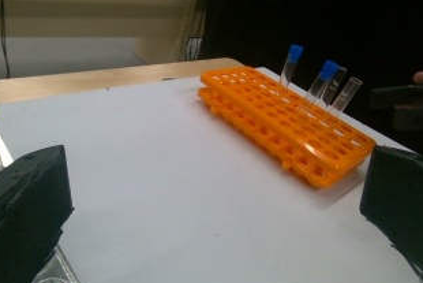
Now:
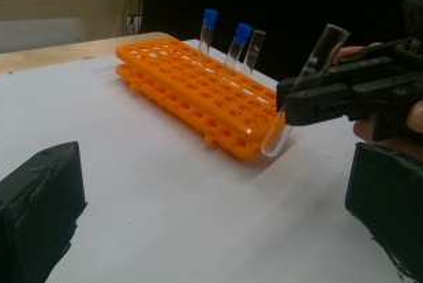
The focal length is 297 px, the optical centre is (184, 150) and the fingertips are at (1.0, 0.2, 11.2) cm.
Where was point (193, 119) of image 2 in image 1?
[270, 145]
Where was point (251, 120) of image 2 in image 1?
[329, 151]
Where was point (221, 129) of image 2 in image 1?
[298, 156]
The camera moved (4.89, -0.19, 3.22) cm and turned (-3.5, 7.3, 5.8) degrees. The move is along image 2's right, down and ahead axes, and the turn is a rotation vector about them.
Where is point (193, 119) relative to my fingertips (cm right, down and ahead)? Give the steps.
Same point in image 1: (270, 145)
Lens distortion: small
Without the rotation = (270, 145) rotated by (3.5, -7.3, -5.8) degrees = (229, 121)
Shift in x = 229 - 193 = 36 px
Pixels from centre = 229 - 184 = 45 px
Depth = (focal length · move right - pixels from centre · move ahead) / shift = (297 · 4.89 - 45 · 3.22) / 36 = (1452.33 - 144.9) / 36 = 1307.43 / 36 = 36.3 cm
Right of the camera = (x - centre x) · depth / focal length = (193 - 184) · 36.3 / 297 = 1.1 cm
Down from the camera = (y - centre y) · depth / focal length = (119 - 150) · 36.3 / 297 = -3.8 cm
Offset = (right, down, depth) - fingertips = (1.1, -3.8, 36.3) - (1.0, 0.2, 11.2) = (0.1, -4.0, 25.1) cm
Between the fingers? no
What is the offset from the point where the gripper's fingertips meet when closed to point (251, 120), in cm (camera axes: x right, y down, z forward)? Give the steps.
Same point in image 1: (329, 151)
Lens distortion: small
Without the rotation = (329, 151) rotated by (3.5, -7.3, -5.8) degrees = (284, 121)
Shift in x = 284 - 251 = 33 px
Pixels from centre = 284 - 184 = 100 px
Depth = (focal length · move right - pixels from centre · move ahead) / shift = (297 · 4.89 - 100 · 3.22) / 33 = (1452.33 - 322) / 33 = 1130.33 / 33 = 34.3 cm
Right of the camera = (x - centre x) · depth / focal length = (251 - 184) · 34.3 / 297 = 7.7 cm
Down from the camera = (y - centre y) · depth / focal length = (120 - 150) · 34.3 / 297 = -3.5 cm
Offset = (right, down, depth) - fingertips = (7.7, -3.5, 34.3) - (1.0, 0.2, 11.2) = (6.7, -3.7, 23.1) cm
Between the fingers? no
